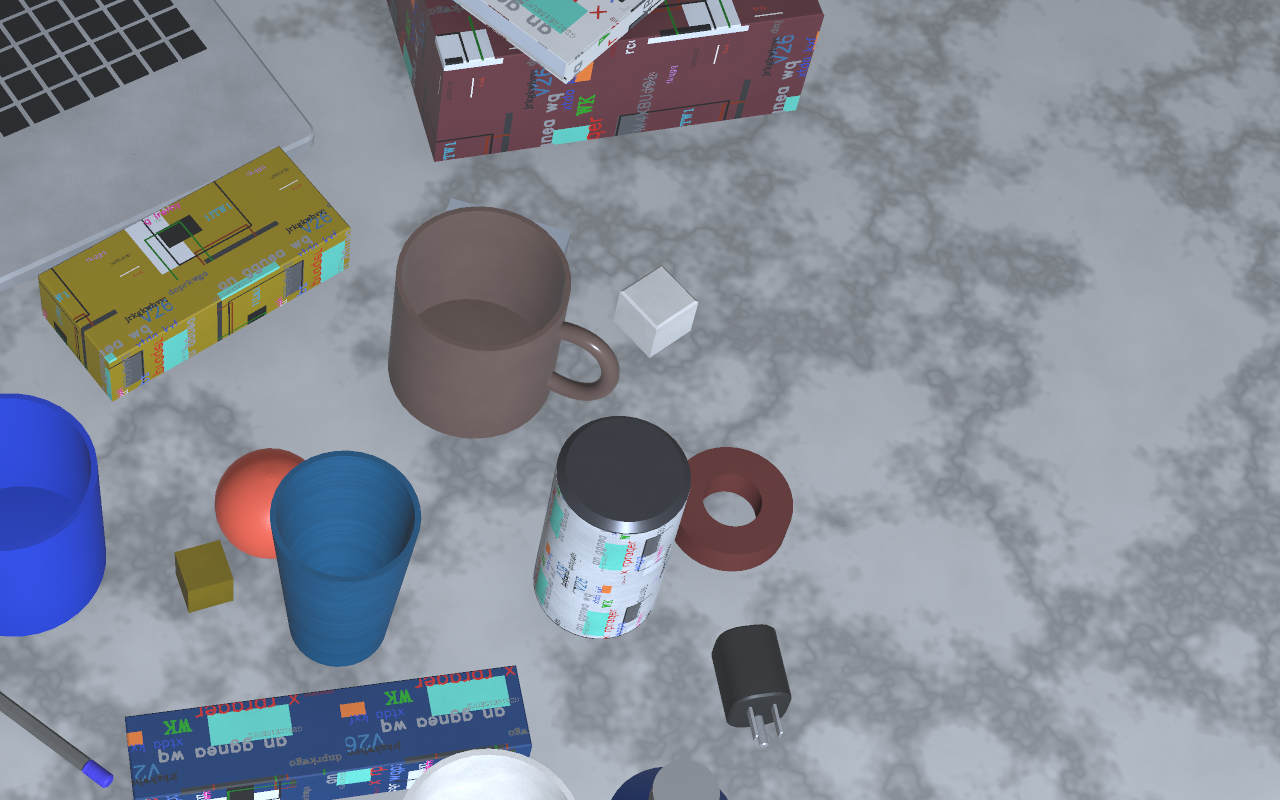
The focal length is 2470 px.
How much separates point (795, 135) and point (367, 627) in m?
0.440

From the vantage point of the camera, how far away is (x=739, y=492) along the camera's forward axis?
1.338 metres

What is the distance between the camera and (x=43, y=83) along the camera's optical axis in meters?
1.408

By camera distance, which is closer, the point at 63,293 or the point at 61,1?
the point at 63,293

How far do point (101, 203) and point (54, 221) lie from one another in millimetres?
28

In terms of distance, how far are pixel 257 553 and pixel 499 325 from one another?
0.671ft

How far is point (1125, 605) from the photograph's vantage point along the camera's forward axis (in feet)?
4.386

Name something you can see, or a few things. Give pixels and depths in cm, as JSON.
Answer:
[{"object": "box", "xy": [325, 739], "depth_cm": 119.6}, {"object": "plug", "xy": [751, 679], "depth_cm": 124.0}]

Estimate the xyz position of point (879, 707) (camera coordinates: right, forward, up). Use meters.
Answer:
(0.124, 1.284, -0.160)

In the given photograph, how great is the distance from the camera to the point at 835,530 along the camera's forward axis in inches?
52.64

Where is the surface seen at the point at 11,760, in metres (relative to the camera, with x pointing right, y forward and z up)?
(-0.307, 1.205, -0.176)

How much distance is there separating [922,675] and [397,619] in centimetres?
27.6

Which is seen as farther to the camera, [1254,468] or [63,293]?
[1254,468]

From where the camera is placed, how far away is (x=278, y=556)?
1.175 metres

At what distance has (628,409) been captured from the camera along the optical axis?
53.54 inches

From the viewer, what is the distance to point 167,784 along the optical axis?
1.173 meters

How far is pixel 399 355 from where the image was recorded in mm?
1311

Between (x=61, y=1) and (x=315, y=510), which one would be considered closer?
(x=315, y=510)
